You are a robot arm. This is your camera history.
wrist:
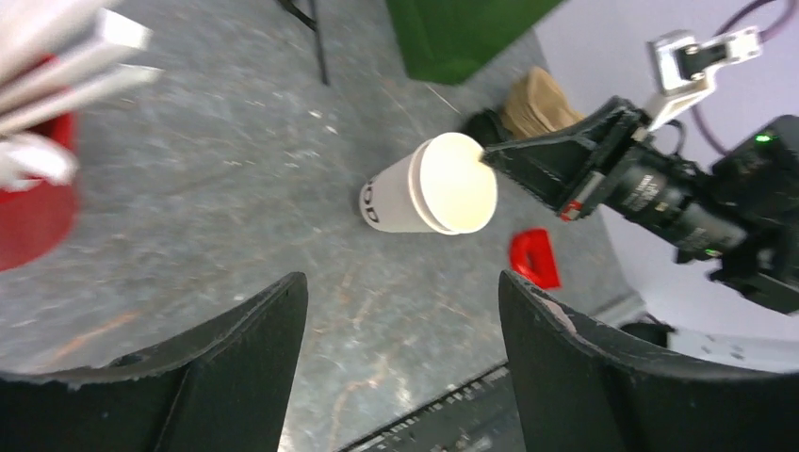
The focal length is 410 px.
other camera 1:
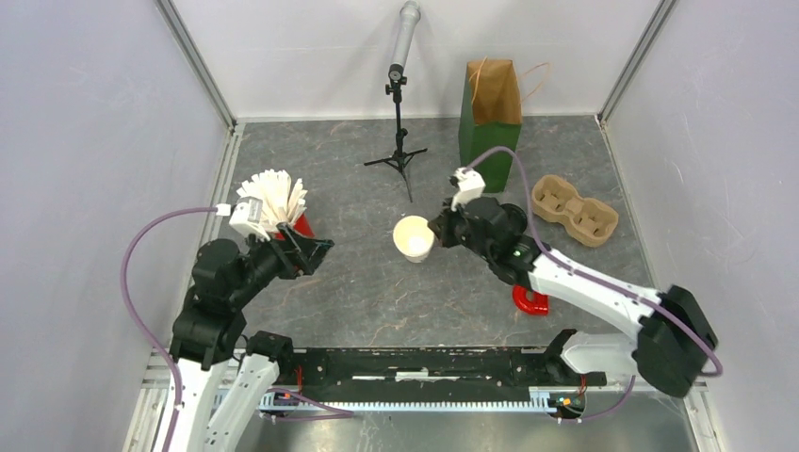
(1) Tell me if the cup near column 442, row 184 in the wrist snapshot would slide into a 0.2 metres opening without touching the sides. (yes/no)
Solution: Yes.
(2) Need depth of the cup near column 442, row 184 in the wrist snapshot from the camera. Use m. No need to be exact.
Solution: 0.35 metres.
